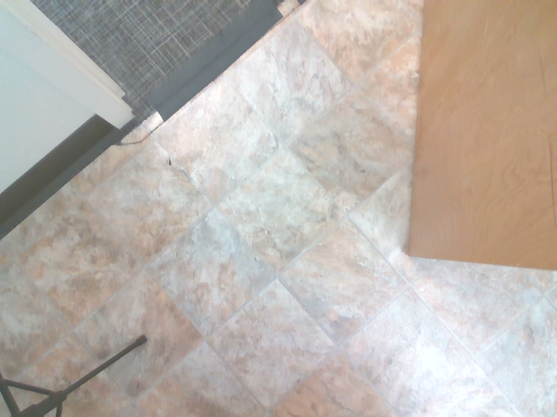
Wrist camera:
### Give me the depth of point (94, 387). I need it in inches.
42.4in

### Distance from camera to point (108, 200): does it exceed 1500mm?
No

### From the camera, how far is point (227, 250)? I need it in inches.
42.6in

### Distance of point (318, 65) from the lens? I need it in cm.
109.4cm

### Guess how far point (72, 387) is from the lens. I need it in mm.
987mm

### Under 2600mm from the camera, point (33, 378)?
Yes

